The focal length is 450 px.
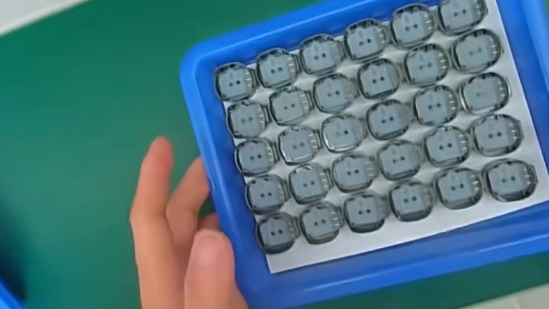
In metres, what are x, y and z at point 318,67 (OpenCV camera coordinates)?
(0.028, -0.056, 0.287)

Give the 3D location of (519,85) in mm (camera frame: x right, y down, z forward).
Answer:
(150, -42, 270)

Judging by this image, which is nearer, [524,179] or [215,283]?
[215,283]

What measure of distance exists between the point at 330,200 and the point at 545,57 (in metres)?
0.151

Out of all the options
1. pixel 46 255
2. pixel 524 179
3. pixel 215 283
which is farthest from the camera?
pixel 46 255

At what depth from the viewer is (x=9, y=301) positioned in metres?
0.336

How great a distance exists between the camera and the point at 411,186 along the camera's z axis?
281 millimetres

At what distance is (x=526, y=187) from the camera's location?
0.265 meters

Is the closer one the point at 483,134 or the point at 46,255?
the point at 483,134

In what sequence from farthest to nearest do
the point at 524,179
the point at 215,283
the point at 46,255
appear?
1. the point at 46,255
2. the point at 524,179
3. the point at 215,283

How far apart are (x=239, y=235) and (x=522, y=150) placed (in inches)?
7.23

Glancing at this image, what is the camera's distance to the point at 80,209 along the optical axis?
43.2 cm

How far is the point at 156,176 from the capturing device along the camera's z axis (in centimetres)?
24.9

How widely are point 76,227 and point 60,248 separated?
2.2 cm

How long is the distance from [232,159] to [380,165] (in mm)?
96

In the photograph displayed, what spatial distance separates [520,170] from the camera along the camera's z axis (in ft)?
0.874

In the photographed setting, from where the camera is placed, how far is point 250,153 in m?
0.301

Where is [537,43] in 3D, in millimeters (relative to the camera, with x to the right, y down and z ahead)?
(150, -63, 249)

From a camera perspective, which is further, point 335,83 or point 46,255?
point 46,255

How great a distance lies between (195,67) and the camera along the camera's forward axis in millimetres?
290

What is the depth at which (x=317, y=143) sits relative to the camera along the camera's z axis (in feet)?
0.958

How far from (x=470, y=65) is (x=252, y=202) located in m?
0.163

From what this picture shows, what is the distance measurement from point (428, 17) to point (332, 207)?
0.438ft
